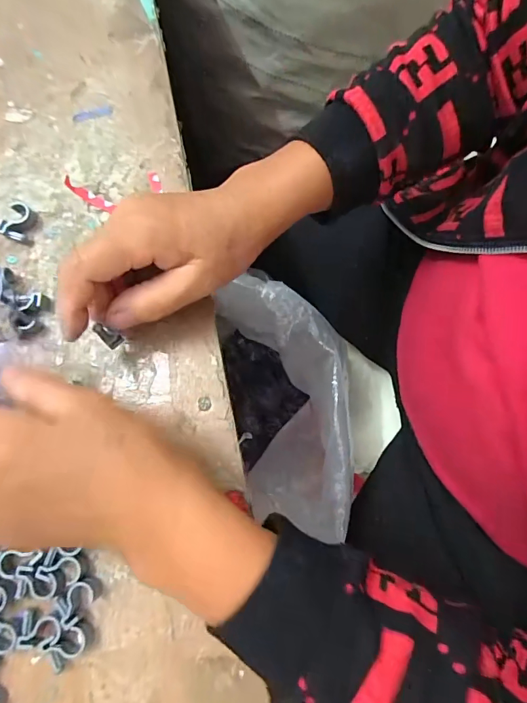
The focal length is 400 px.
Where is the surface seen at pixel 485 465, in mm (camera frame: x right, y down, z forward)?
(155, 80, 276)

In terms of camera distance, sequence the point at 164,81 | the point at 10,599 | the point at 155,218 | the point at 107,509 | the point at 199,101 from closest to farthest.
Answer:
the point at 107,509
the point at 155,218
the point at 10,599
the point at 164,81
the point at 199,101

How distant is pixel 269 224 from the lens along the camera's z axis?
0.773 ft

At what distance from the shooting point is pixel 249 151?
2.110ft

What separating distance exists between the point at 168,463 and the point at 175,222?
0.404 ft

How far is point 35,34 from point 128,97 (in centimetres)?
9.6

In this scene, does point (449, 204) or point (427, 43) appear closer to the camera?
point (427, 43)

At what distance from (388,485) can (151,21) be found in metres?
0.464

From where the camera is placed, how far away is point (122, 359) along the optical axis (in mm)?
262

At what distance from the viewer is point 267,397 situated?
68.8cm

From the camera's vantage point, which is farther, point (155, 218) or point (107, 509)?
point (155, 218)

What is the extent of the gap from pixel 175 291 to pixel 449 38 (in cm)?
23.6

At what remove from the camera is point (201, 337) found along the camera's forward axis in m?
0.262

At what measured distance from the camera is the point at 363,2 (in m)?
0.396

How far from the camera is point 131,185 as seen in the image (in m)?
0.286

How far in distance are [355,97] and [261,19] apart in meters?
0.309

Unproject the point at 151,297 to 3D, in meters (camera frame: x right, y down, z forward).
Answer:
(-0.062, -0.030, 0.223)

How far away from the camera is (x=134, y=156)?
0.291m

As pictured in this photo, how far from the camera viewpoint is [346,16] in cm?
41.3

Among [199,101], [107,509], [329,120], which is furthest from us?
[199,101]

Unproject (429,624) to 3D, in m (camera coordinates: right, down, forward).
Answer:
(0.077, 0.127, 0.183)

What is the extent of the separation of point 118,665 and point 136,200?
0.262m

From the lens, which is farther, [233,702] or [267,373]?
[267,373]
